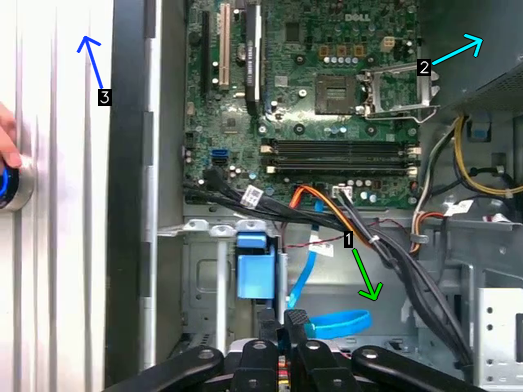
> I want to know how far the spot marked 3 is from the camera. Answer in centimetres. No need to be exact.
37
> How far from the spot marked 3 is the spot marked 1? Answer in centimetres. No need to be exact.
44
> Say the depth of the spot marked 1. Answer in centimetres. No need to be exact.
35
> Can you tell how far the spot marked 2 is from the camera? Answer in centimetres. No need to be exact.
25
